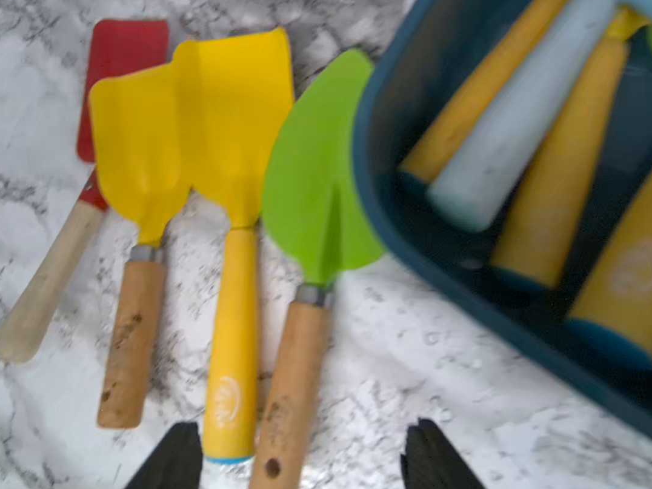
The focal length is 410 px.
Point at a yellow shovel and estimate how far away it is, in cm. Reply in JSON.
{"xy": [234, 80], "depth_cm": 22.7}
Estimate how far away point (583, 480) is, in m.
0.16
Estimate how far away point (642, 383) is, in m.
0.13
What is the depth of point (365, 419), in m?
0.19
